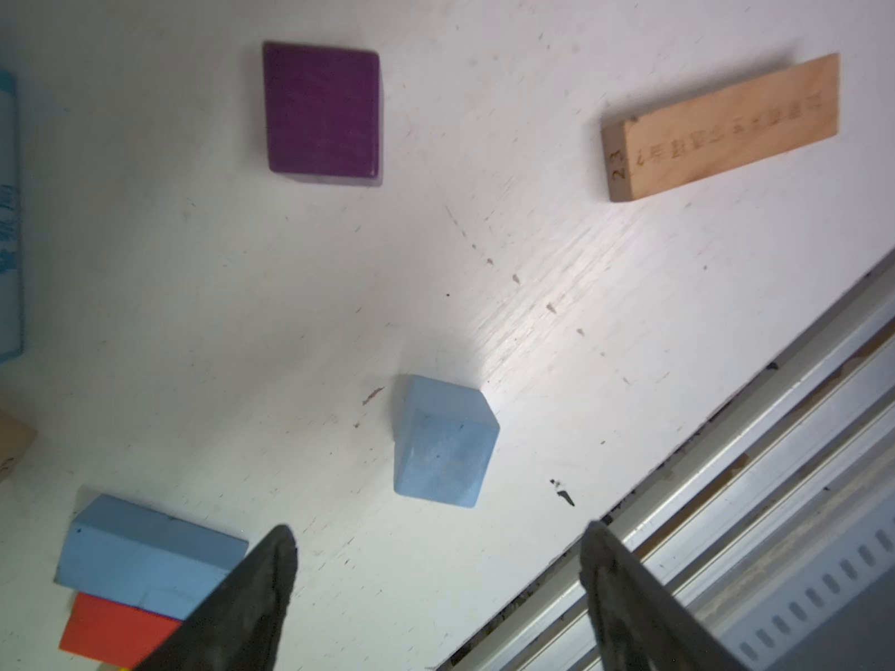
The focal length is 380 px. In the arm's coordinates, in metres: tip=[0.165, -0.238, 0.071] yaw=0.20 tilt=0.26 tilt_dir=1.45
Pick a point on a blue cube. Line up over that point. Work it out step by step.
Blue cube: pixel (448, 431)
Where the gripper would land: (432, 466)
Error right in the image ≈ 0.006 m
Error up in the image ≈ 0.012 m
Image right, in the arm's axes = (cos(yaw), sin(yaw)) = (cos(0.20), sin(0.20)) = (0.980, 0.199)
Image up, in the arm's axes = (-sin(yaw), cos(yaw)) = (-0.199, 0.980)
Move = error right * image right + error up * image up = 0.006 * (0.980, 0.199) + 0.012 * (-0.199, 0.980) = (0.003, 0.013) m
New position = tip + move = (0.165, -0.238) + (0.003, 0.013) = (0.168, -0.225) m
Distance to move = sqrt(0.003^2 + 0.013^2) = 0.013 m
Lined up to begin with (within 0.02 m)? 0.013 < 0.02, so yes
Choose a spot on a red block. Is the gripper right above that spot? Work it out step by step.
Red block: pixel (112, 632)
Where the gripper would land: (432, 466)
Error right in the image ≈ -0.127 m
Error up in the image ≈ -0.072 m
Image right, in the arm's axes = (cos(yaw), sin(yaw)) = (cos(0.20), sin(0.20)) = (0.980, 0.199)
Image up, in the arm's axes = (-sin(yaw), cos(yaw)) = (-0.199, 0.980)
Move = error right * image right + error up * image up = -0.127 * (0.980, 0.199) + (-0.072) * (-0.199, 0.980) = (-0.110, -0.096) m
New position = tip + move = (0.165, -0.238) + (-0.110, -0.096) = (0.055, -0.334) m
Distance to move = sqrt((-0.110)^2 + (-0.096)^2) = 0.146 m
Lined up (within 0.02 m)? 0.146 >= 0.02, so no
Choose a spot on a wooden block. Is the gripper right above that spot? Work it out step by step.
Wooden block: pixel (768, 115)
Where the gripper would land: (432, 466)
Error right in the image ≈ 0.113 m
Error up in the image ≈ 0.108 m
Image right, in the arm's axes = (cos(yaw), sin(yaw)) = (cos(0.20), sin(0.20)) = (0.980, 0.199)
Image up, in the arm's axes = (-sin(yaw), cos(yaw)) = (-0.199, 0.980)
Move = error right * image right + error up * image up = 0.113 * (0.980, 0.199) + 0.108 * (-0.199, 0.980) = (0.089, 0.128) m
New position = tip + move = (0.165, -0.238) + (0.089, 0.128) = (0.254, -0.110) m
Distance to move = sqrt(0.089^2 + 0.128^2) = 0.156 m
Lined up (within 0.02 m)? 0.156 >= 0.02, so no
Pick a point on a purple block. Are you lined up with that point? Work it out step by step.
Purple block: pixel (321, 82)
Where the gripper would land: (432, 466)
Error right in the image ≈ -0.028 m
Error up in the image ≈ 0.108 m
Image right, in the arm's axes = (cos(yaw), sin(yaw)) = (cos(0.20), sin(0.20)) = (0.980, 0.199)
Image up, in the arm's axes = (-sin(yaw), cos(yaw)) = (-0.199, 0.980)
Move = error right * image right + error up * image up = -0.028 * (0.980, 0.199) + 0.108 * (-0.199, 0.980) = (-0.049, 0.100) m
New position = tip + move = (0.165, -0.238) + (-0.049, 0.100) = (0.116, -0.138) m
Distance to move = sqrt((-0.049)^2 + 0.100^2) = 0.111 m
Lined up (within 0.02 m)? 0.111 >= 0.02, so no
